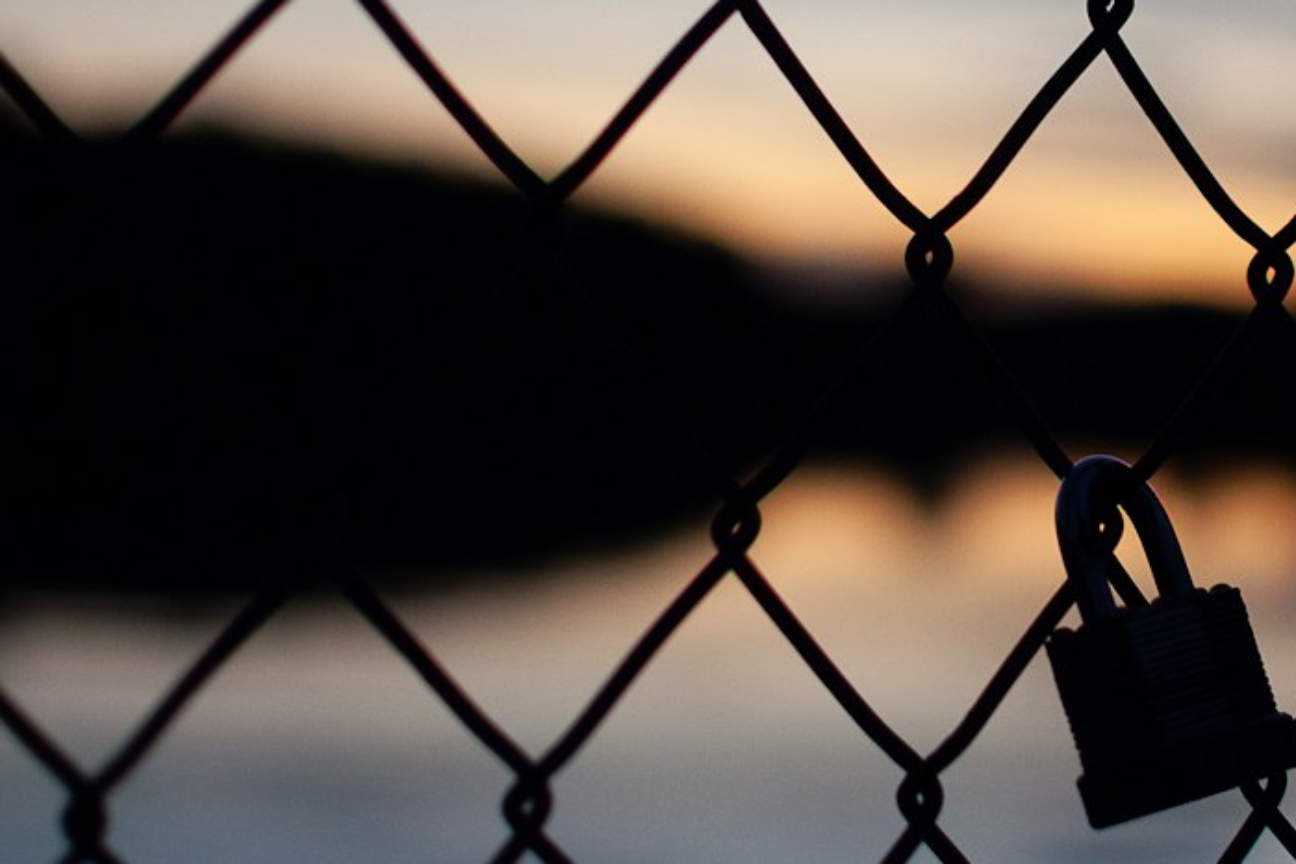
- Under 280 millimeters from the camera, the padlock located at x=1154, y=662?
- No
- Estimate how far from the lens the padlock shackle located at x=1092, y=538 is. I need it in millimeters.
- 581 millimeters
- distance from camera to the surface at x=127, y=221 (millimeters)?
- 485 millimeters
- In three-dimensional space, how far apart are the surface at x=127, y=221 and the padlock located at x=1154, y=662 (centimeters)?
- 17.8 centimeters
